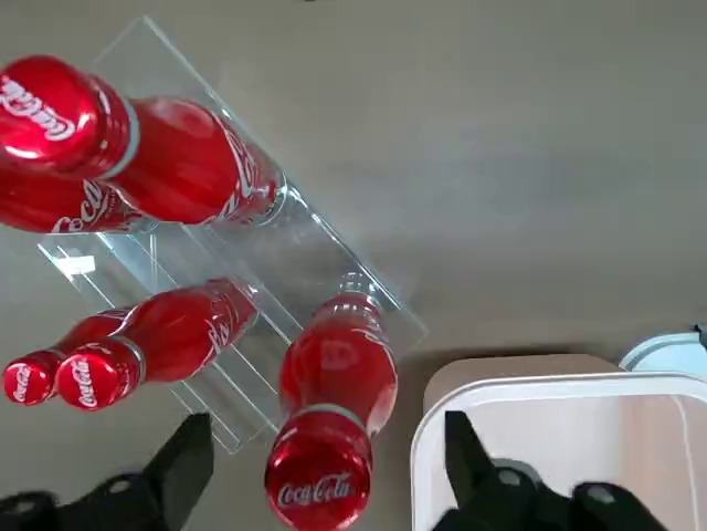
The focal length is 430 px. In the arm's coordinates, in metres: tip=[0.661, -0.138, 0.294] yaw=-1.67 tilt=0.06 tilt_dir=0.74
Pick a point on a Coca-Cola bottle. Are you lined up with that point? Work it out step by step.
Coca-Cola bottle: at (331, 409)
Spot straight below the gripper: (331, 417)
Error right in the image ≈ 0.003 m
Error up in the image ≈ 0.015 m
Image right, in the arm's axes = (cos(yaw), sin(yaw)) = (cos(-1.67), sin(-1.67)) = (-0.099, -0.995)
Image up, in the arm's axes = (-sin(yaw), cos(yaw)) = (0.995, -0.099)
Move = error right * image right + error up * image up = 0.003 * (-0.099, -0.995) + 0.015 * (0.995, -0.099) = (0.015, -0.004) m
New position = tip + move = (0.661, -0.138) + (0.015, -0.004) = (0.676, -0.142) m
Distance to move = sqrt(0.015^2 + (-0.004)^2) = 0.016 m
Lined up (within 0.02 m)? 0.016 < 0.02, so yes
